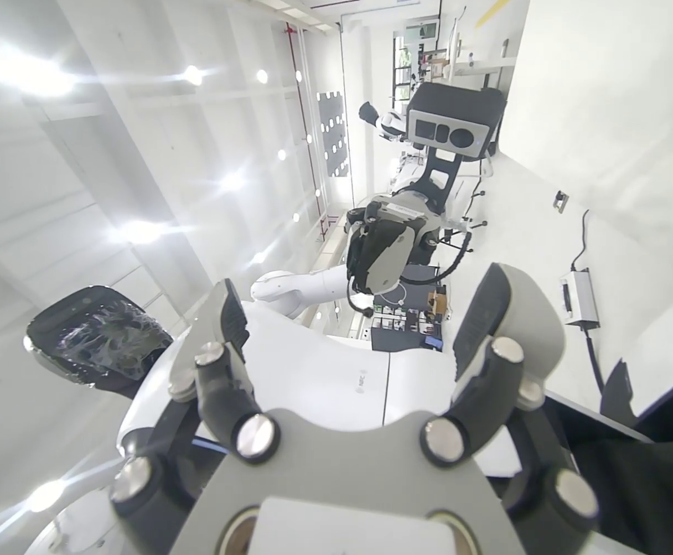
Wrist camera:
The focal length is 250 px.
what is distance of point <65, 212> to the camera
I need it in cm. Number only.
315
Along the viewing direction, how far away is point <208, 419>? I need it in cm. Number only.
7
Would you say point <183, 193> lies more than 800 cm from where the camera is? (Y/N)
N
Estimate the distance that separates point <145, 224> and point <110, 54>. I need it in cm. Number only.
215
Which of point <141, 180> or point <67, 129> is the shorter distance from the camera?
point <67, 129>
How much distance lies between point <141, 180> and point <65, 212>, point to point? I need it in cm. Number only.
95
What depth does the camera see point <145, 224> at? I need it in cm. Number only.
389
